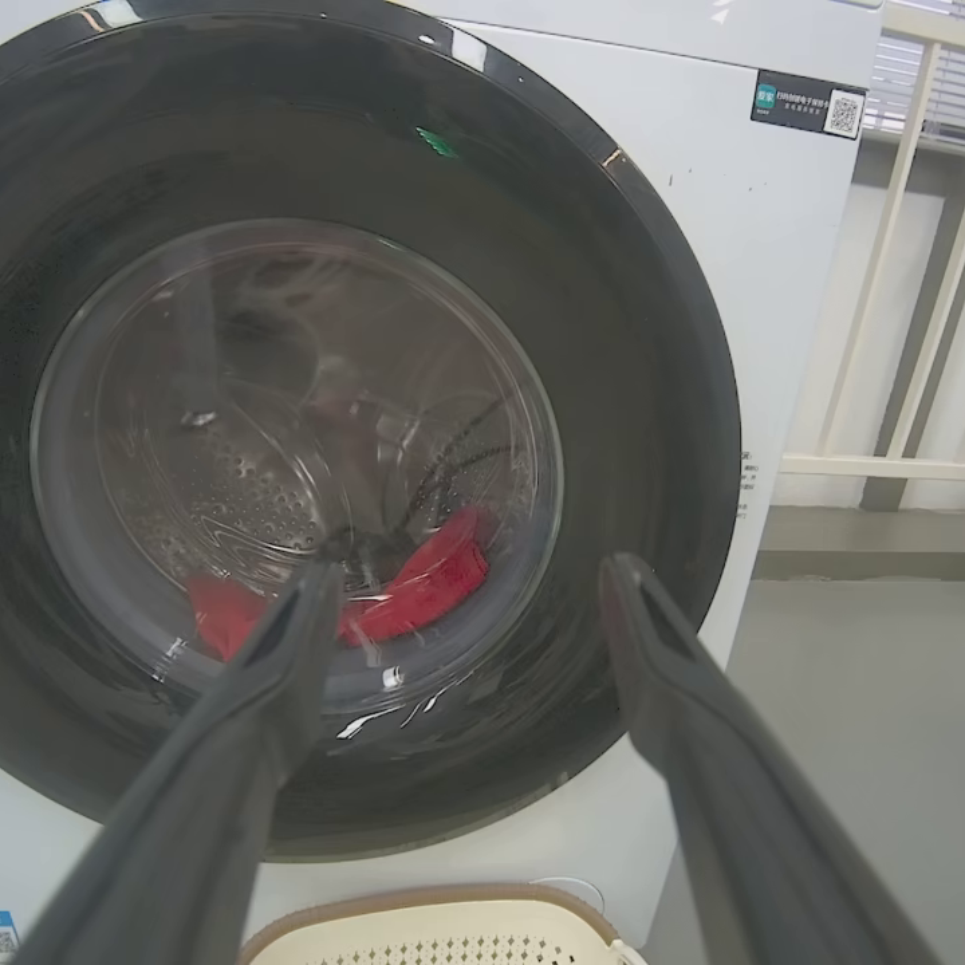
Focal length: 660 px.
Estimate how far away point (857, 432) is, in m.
1.461
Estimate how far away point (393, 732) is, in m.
0.415
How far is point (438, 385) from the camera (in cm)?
39.4
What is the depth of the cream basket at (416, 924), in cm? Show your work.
Real span: about 24.3 cm
Edge pixels: (268, 924), (610, 924)
Apparent span = 610 - 268 = 342 px
Depth = focal length * real span / apparent span = 660 * 24.3 / 342 = 46.9 cm
